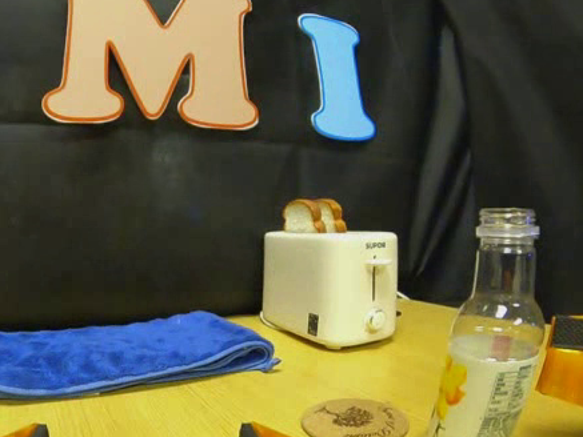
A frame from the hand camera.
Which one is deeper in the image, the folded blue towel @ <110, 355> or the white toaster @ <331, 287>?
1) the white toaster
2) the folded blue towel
1) the white toaster
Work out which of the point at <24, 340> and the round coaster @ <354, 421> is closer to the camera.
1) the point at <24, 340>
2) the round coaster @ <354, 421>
2) the round coaster @ <354, 421>
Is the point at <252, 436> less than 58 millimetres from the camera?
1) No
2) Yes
1) No
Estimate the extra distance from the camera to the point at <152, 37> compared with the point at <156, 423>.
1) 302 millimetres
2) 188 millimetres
1) 302 millimetres
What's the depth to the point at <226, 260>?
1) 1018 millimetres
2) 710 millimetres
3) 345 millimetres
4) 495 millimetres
2) 710 millimetres
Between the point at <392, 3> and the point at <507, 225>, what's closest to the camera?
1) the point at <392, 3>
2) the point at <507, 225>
2) the point at <507, 225>
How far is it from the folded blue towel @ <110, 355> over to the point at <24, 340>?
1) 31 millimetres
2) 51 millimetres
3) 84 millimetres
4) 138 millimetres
4) 138 millimetres
